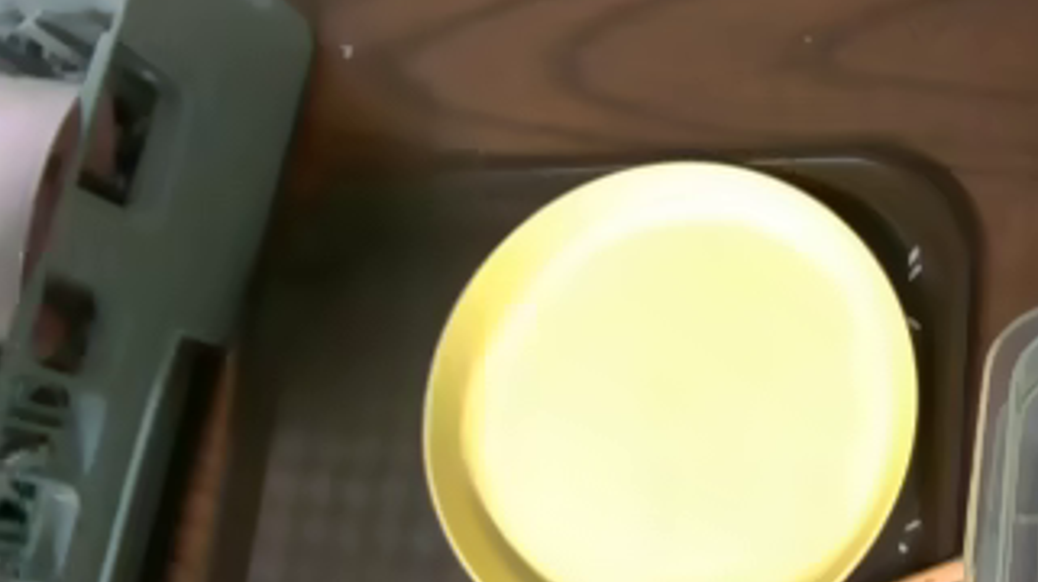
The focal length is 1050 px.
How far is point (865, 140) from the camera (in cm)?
39.4
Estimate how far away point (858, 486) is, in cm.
36.2
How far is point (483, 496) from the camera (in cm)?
40.9
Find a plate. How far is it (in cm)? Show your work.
Location: (674, 392)
Opposite edges: (443, 526), (897, 299)
Apparent size = √((897 - 443)² + (526 - 299)²) = 508 px
True size ≈ 18.6 cm
Distance = focal length × true size / apparent size = 1050 × 18.6 / 508 = 38.4 cm
